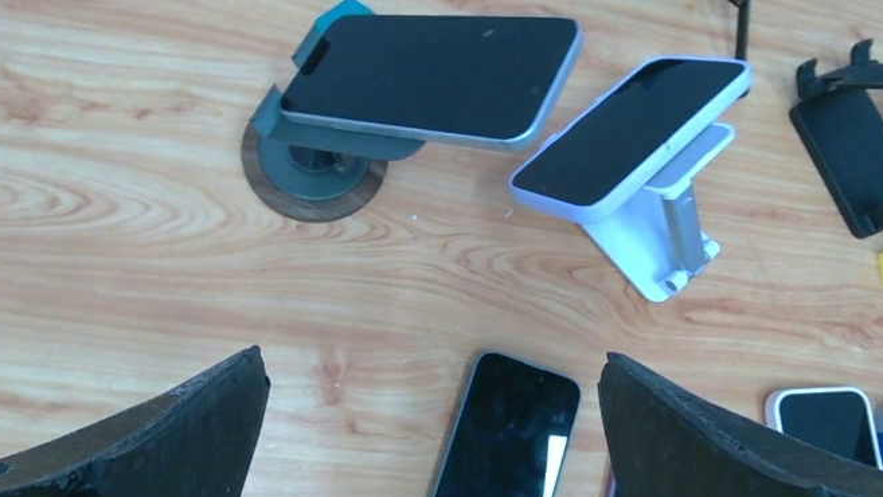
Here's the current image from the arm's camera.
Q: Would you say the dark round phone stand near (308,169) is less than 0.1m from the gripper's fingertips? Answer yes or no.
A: No.
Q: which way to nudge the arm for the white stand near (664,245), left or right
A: Right.
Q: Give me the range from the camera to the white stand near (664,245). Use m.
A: Approximately 0.396m.
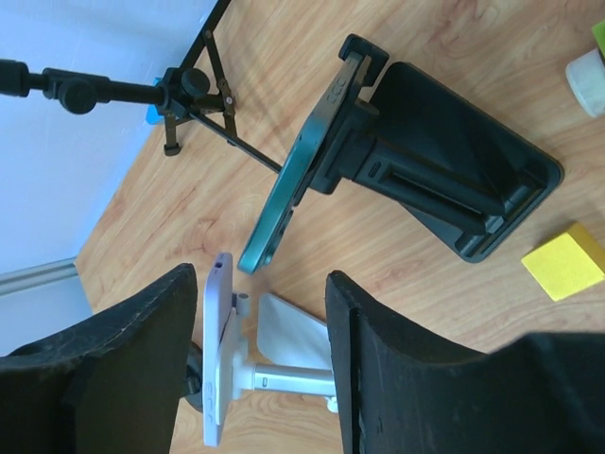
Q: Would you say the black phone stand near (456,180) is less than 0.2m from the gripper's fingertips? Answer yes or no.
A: Yes.
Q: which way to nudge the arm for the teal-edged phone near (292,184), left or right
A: Right.
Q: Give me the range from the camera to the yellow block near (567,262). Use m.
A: Approximately 0.184m.
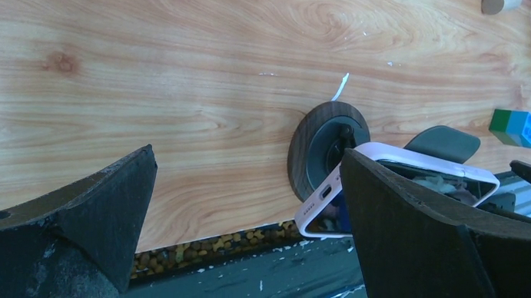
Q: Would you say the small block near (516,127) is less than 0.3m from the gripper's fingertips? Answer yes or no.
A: No.
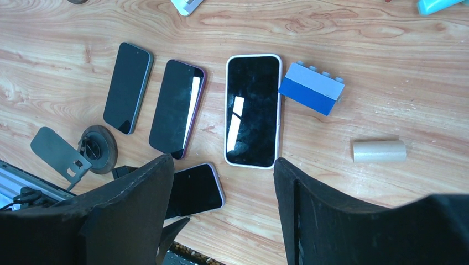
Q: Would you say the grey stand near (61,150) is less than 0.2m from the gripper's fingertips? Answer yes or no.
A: No.
